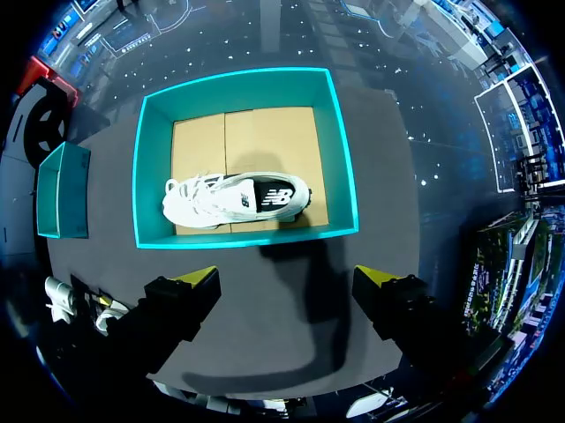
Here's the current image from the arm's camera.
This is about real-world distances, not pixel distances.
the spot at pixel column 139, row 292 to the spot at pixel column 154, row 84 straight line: 25.0 in
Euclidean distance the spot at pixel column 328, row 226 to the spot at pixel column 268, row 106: 11.8 in
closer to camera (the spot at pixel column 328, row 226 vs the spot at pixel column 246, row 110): the spot at pixel column 328, row 226
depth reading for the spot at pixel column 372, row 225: 16.3 in
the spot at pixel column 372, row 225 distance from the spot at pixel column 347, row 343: 13.3 in
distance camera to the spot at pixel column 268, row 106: 15.5 in
